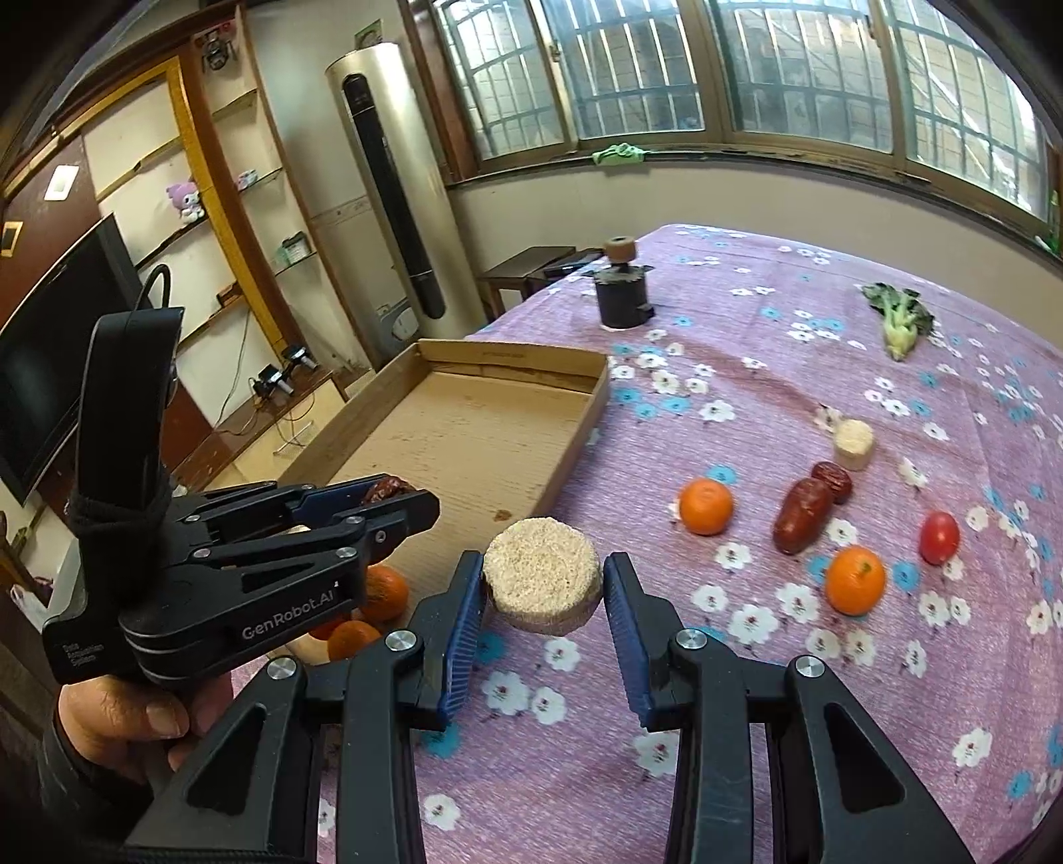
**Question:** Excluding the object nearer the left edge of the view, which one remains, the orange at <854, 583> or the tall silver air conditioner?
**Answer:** The orange.

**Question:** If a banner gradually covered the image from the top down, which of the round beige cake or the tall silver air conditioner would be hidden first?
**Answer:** The tall silver air conditioner.

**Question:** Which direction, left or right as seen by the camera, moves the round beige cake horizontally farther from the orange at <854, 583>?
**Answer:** Left.

